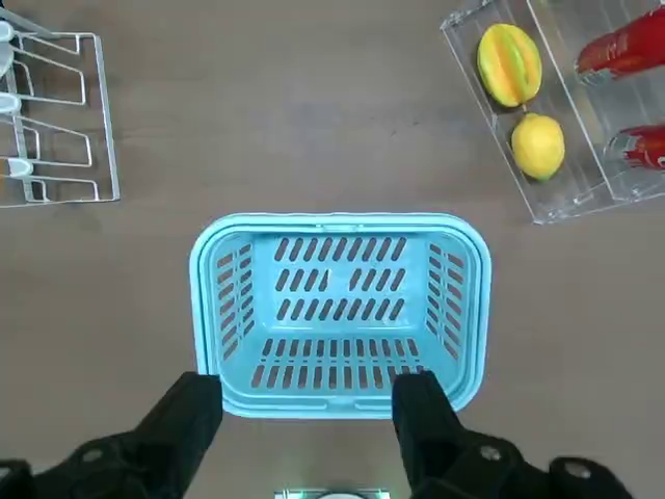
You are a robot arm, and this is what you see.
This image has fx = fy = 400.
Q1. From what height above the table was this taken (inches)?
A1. 23.5

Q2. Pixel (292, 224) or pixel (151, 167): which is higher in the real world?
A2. pixel (292, 224)

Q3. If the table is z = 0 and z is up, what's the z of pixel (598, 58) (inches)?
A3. 4.9

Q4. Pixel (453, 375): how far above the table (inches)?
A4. 5.9

